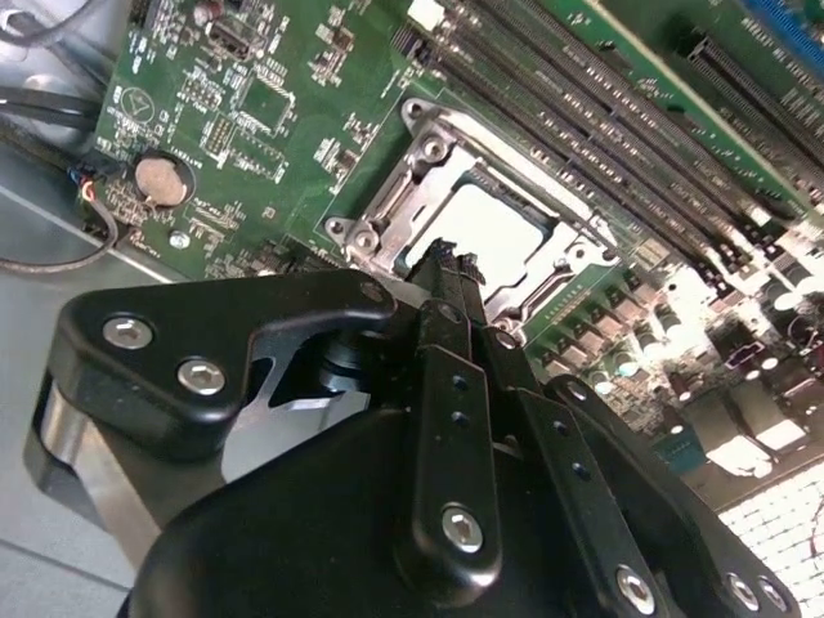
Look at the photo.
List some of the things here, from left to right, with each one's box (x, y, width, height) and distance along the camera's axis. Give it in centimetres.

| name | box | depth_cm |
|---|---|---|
| black cable | [0, 0, 107, 48] | 19.1 |
| black cable | [0, 198, 120, 76] | 20.1 |
| black cable | [0, 102, 97, 29] | 20.2 |
| black cable | [0, 86, 100, 30] | 19.7 |
| black cable | [0, 115, 76, 58] | 21.7 |
| green motherboard | [95, 0, 729, 366] | 18.9 |

